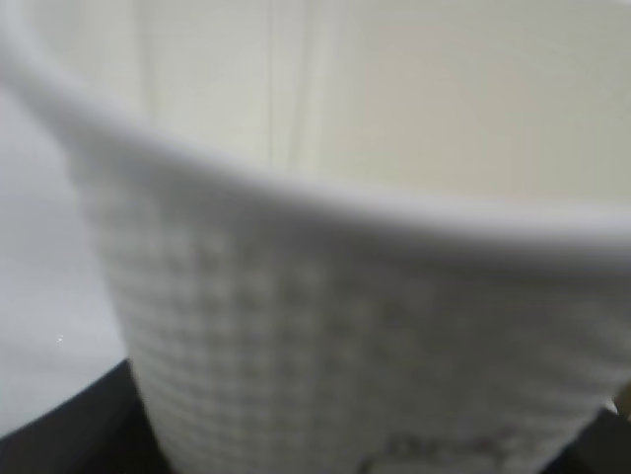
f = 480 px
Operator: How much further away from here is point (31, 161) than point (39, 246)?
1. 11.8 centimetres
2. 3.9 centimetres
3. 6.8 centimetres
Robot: 3
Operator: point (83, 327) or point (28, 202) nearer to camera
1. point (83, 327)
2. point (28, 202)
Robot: 1
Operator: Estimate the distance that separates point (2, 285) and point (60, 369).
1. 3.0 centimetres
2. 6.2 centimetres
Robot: 2
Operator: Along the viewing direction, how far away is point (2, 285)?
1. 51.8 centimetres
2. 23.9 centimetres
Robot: 2
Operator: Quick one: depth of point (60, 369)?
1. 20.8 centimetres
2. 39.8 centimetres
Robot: 1
